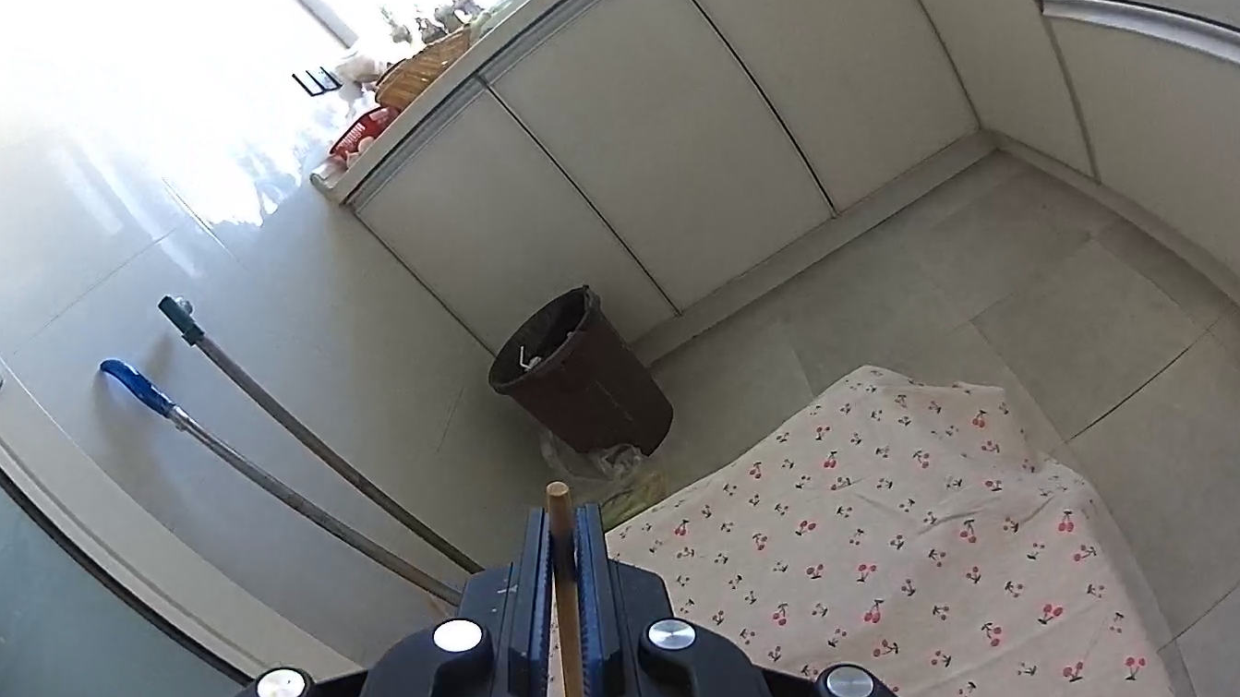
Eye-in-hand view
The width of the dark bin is 8.5 in.
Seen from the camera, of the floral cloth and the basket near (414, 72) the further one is the basket.
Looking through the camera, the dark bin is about 39.3 in away.
